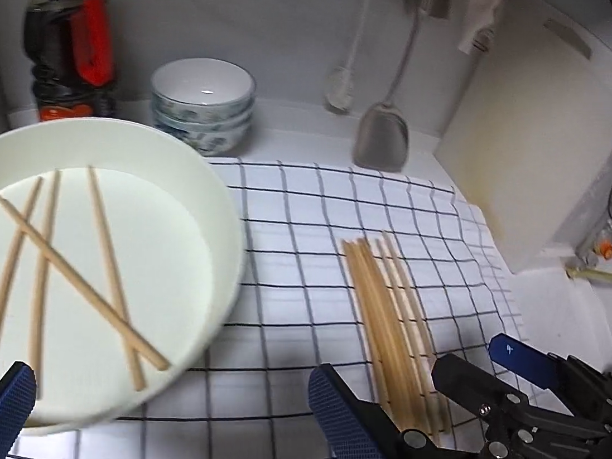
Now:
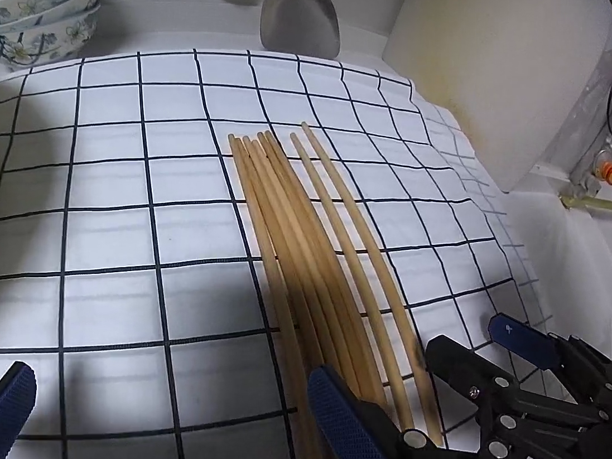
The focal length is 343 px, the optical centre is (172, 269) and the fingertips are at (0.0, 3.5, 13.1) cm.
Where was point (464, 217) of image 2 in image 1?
[477, 297]
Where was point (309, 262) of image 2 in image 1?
[386, 326]
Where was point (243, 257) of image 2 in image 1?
[353, 322]
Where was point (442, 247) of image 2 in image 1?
[459, 318]
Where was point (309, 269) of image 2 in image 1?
[386, 330]
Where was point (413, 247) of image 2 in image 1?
[441, 318]
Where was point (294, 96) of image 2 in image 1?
[378, 207]
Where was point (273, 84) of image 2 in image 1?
[365, 197]
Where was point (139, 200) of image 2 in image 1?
[297, 282]
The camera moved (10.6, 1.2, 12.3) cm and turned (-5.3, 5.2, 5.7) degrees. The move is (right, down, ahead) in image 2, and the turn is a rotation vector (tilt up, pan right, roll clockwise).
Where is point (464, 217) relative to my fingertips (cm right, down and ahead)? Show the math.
In image 1: (477, 297)
Lens distortion: too large to triangulate
Depth by eye ≈ 20.2 cm
Right of the camera ≈ 23.8 cm
Down from the camera ≈ -4.3 cm
Offset = (right, down, depth) − fingertips = (23.8, -4.3, 20.2) − (0.0, 3.5, 13.1) = (23.8, -7.8, 7.1) cm
If I closed now, would that point be between the fingertips? no
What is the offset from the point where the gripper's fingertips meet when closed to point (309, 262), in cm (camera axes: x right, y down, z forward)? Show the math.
In image 1: (386, 326)
Lens distortion: too large to triangulate
Depth by eye ≈ 17.0 cm
Right of the camera ≈ 7.2 cm
Down from the camera ≈ -0.4 cm
Offset = (right, down, depth) − fingertips = (7.2, -0.4, 17.0) − (0.0, 3.5, 13.1) = (7.2, -3.9, 3.9) cm
If I closed now, would that point be between the fingertips? no
